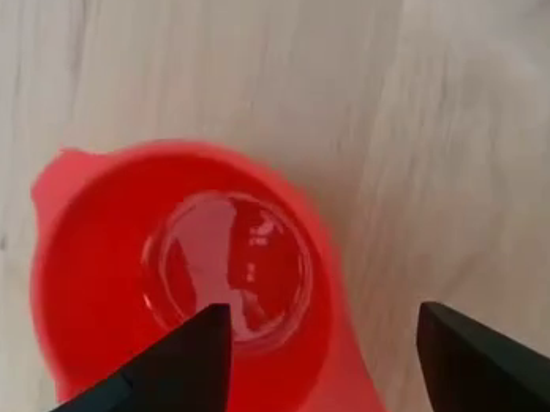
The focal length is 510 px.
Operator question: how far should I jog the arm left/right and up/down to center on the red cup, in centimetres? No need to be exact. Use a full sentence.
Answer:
In the plane normal to the approach direction, the tool must move to align with the red cup by 4 cm to the left and 1 cm up.
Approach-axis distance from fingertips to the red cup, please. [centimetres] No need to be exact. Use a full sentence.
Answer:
The fingertips would draw level with the red cup after a forward move of 4 cm.
